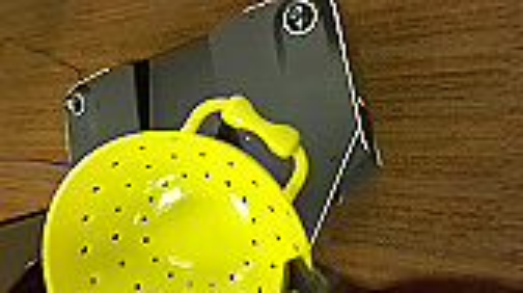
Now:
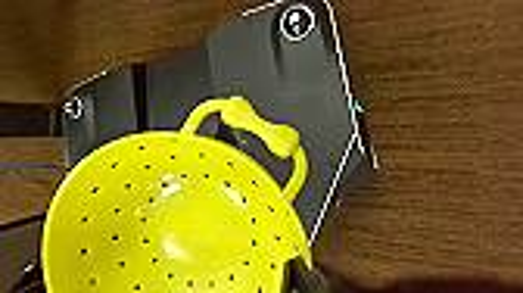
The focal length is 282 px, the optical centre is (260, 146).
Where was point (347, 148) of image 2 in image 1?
[350, 144]
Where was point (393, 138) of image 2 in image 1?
[398, 131]
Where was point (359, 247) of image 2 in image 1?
[362, 245]
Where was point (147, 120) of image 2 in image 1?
[149, 118]
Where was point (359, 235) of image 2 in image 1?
[362, 232]
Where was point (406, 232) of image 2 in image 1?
[412, 229]
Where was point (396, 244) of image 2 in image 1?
[401, 242]
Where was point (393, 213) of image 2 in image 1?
[399, 209]
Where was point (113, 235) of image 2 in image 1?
moved
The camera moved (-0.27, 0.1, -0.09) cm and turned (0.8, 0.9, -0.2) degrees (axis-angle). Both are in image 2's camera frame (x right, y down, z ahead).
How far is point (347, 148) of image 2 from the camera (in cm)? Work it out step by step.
In image 1: (350, 144)
Lens distortion: small
Corrected for the turn = (350, 144) rotated by (-0.8, -0.9, 0.2) degrees = (345, 148)
Shift in x = 345 - 347 = -2 px, too small to triangulate
Depth by eye: about 42.0 cm
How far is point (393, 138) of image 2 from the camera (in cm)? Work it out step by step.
In image 1: (398, 131)
Lens distortion: small
Corrected for the turn = (398, 131) rotated by (-0.8, -0.9, 0.2) degrees = (393, 136)
Shift in y = 136 - 138 = -2 px, too small to triangulate
Depth by eye: about 59.2 cm
